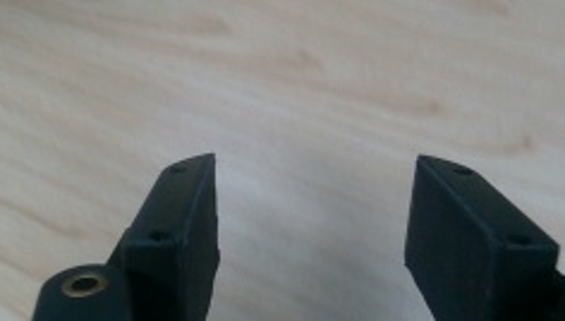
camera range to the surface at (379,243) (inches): 6
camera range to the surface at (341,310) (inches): 6
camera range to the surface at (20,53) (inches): 8
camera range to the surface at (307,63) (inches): 8
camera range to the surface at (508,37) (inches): 8
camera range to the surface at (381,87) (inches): 8
